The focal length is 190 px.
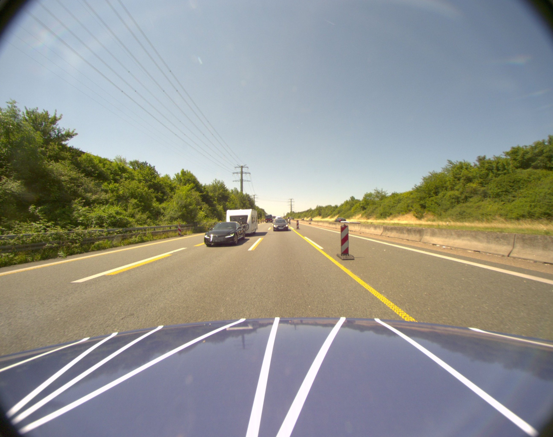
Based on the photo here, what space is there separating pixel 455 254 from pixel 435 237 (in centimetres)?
234

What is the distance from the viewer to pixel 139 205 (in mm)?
19791

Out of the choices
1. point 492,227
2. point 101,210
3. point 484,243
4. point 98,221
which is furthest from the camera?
point 492,227

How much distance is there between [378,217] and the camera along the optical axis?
56028 millimetres

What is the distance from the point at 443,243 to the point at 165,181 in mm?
35957

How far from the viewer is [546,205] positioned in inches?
827

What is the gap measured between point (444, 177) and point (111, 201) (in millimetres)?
54865

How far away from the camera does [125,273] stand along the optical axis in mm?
6448

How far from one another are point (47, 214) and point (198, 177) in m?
35.2

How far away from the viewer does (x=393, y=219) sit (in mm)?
48419

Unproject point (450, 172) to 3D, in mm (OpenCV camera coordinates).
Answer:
(32887, -9052, 36853)

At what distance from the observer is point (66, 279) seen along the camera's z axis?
599cm

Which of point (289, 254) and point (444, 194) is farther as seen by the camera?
point (444, 194)

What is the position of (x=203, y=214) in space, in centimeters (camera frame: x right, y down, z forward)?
(-1200, -106, 3130)

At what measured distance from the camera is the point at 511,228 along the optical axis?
69.1 feet

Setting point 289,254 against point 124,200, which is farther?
point 124,200

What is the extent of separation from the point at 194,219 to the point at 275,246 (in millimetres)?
19855

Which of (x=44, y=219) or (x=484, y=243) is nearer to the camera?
(x=484, y=243)

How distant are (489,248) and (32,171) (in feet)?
79.4

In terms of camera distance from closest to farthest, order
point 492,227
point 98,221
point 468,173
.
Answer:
point 98,221 < point 492,227 < point 468,173

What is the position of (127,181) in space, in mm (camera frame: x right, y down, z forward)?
(-15900, -4161, 20641)

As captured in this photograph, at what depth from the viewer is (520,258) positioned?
6.17 metres

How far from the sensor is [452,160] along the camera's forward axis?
44.2 meters
